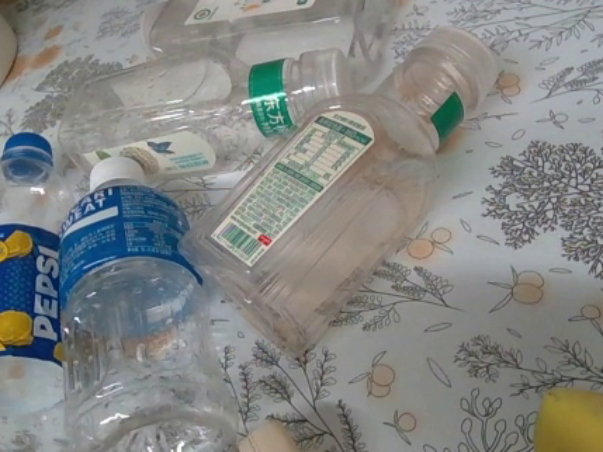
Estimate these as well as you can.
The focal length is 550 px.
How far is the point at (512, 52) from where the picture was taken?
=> Roughly 29.9 cm.
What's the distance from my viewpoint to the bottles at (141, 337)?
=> Roughly 20.2 cm.
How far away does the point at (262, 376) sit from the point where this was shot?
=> Roughly 24.2 cm.
